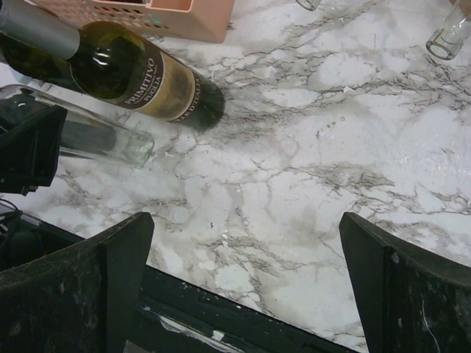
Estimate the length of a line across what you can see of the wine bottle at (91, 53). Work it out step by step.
Physical span ≈ 6.1 cm
Edge pixels: (76, 81), (109, 22)
Span in pixels = √((109 − 76)² + (81 − 22)²) = 68 px
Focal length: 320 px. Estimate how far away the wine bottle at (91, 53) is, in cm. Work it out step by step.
Depth = focal length × physical span ÷ span in pixels = 320 × 6.1 ÷ 68 = 28.7 cm
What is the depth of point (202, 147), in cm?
47.0
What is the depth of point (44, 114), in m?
0.33
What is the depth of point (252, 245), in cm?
43.6
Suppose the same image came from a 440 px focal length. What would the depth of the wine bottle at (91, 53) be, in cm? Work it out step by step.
Depth = focal length × physical span ÷ span in pixels = 440 × 6.1 ÷ 68 = 39.5 cm
